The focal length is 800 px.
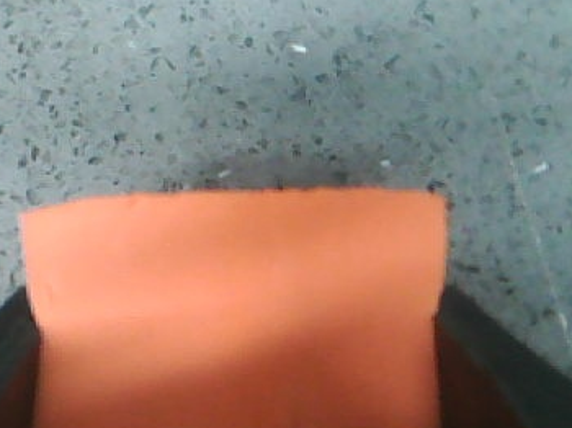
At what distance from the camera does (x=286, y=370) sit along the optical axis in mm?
104

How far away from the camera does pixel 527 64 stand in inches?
7.15

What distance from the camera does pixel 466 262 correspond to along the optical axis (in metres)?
0.170

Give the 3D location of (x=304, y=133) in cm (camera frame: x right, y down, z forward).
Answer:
(0.4, -1.8, 17.5)

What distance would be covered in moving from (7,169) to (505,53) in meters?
0.113

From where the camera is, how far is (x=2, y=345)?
0.097 meters

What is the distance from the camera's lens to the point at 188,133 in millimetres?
173

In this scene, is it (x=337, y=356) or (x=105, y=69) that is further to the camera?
(x=105, y=69)

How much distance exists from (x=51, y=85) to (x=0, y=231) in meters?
0.034

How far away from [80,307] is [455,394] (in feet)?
0.157

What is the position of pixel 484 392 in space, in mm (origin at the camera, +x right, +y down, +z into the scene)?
(22, 20, 93)

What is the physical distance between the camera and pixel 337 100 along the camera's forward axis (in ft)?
0.581

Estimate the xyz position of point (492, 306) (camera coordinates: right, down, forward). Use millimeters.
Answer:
(42, 19, 168)

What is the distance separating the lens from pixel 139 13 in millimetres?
179

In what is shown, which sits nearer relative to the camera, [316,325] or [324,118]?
[316,325]

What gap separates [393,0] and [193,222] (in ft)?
0.328

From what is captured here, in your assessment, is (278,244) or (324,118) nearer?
(278,244)

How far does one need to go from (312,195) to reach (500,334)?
0.029 metres

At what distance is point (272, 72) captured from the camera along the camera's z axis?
6.99 inches

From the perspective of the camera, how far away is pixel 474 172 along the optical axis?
17.5 centimetres

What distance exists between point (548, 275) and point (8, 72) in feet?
0.405
